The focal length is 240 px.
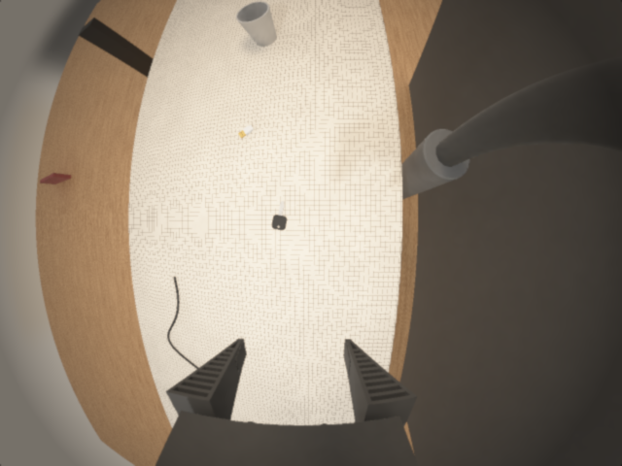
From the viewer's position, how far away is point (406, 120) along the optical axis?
1221mm

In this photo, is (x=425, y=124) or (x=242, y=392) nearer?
(x=242, y=392)

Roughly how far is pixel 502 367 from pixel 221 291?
26.11 inches

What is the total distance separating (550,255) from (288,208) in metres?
0.505

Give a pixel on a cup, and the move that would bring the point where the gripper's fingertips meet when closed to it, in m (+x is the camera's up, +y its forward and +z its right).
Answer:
(259,26), offset (0.472, 0.165, -0.085)

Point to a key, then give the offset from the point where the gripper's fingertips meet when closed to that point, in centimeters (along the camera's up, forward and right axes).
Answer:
[279, 218], offset (10.9, 24.6, -4.2)

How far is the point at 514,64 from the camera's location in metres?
0.303

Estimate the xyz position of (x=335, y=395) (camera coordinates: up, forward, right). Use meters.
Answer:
(-0.333, 0.414, 0.051)

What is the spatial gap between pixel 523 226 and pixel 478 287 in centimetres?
25.8

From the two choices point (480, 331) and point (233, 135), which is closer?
point (233, 135)

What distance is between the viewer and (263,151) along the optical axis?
1.347 ft

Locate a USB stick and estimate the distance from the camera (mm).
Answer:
(246, 131), 406 mm

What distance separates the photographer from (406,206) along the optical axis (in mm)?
1251

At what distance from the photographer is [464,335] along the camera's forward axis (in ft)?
2.019

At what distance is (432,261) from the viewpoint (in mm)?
986

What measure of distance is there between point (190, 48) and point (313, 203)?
1.696 feet

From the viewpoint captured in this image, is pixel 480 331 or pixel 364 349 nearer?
pixel 364 349

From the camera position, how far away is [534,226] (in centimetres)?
34.2

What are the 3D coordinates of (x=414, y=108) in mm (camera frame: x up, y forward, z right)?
(710, 1158, 588)

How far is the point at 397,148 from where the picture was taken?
375 mm
